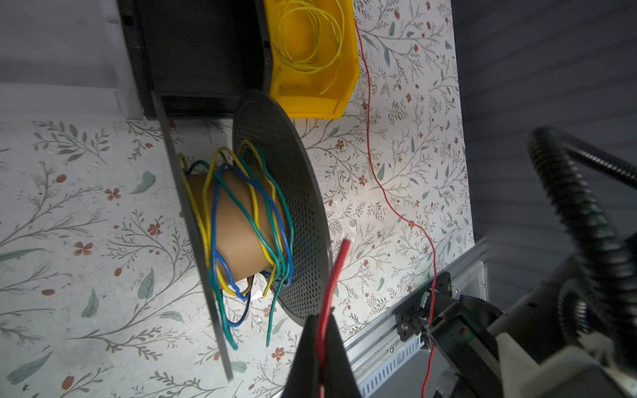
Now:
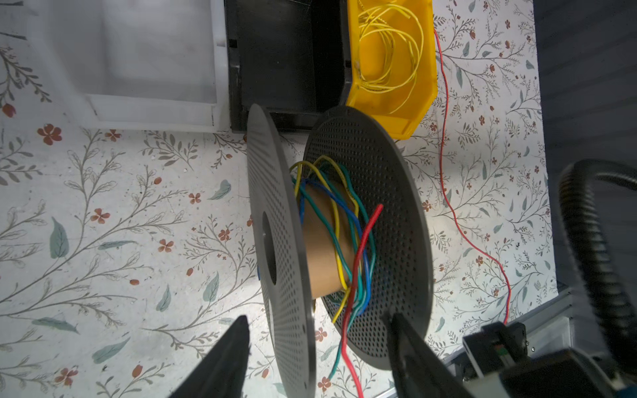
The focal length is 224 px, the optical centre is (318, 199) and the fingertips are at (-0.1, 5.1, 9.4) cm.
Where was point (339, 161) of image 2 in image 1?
[257, 145]
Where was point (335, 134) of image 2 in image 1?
[252, 120]
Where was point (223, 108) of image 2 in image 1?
[130, 94]
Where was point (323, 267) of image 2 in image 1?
[246, 248]
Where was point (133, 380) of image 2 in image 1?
[64, 392]
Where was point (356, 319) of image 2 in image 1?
[286, 291]
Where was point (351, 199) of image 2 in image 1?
[267, 181]
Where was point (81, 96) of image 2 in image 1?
out of view
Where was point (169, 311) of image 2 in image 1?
[98, 316]
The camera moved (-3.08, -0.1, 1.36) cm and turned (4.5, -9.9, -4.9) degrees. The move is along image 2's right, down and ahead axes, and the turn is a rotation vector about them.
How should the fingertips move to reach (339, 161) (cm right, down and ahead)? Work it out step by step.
Match in image 1: (257, 145)
Lens distortion: small
Without the rotation = (257, 145) rotated by (-4.5, 9.9, 4.9) degrees = (302, 161)
Parallax in x = 302 - 339 = -37 px
Pixels from centre = 302 - 318 = -16 px
Depth = (focal length * move right - pixels from centre * move ahead) / parallax = (224 * (-3.08) - (-16) * 1.36) / (-37) = (-689.92 - (-21.76)) / (-37) = -668.16 / (-37) = 18.1 cm
Right of the camera: about 1.7 cm
Down from the camera: about -2.9 cm
From the fingertips = (right, down, depth) - fingertips = (1.7, -2.9, 18.1) - (-0.1, 5.1, 9.4) = (1.8, -8.0, 8.7) cm
Is that point where the fingertips would close? no
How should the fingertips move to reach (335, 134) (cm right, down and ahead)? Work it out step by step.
Match in image 1: (252, 120)
Lens distortion: small
Without the rotation = (252, 120) rotated by (-4.5, 9.9, 4.9) degrees = (299, 138)
Parallax in x = 299 - 335 = -36 px
Pixels from centre = 299 - 318 = -19 px
Depth = (focal length * move right - pixels from centre * move ahead) / parallax = (224 * (-3.08) - (-19) * 1.36) / (-36) = (-689.92 - (-25.84)) / (-36) = -664.08 / (-36) = 18.4 cm
Right of the camera: about 1.4 cm
Down from the camera: about -5.0 cm
From the fingertips = (right, down, depth) - fingertips = (1.4, -5.0, 18.4) - (-0.1, 5.1, 9.4) = (1.5, -10.1, 9.0) cm
Is that point where the fingertips would close? no
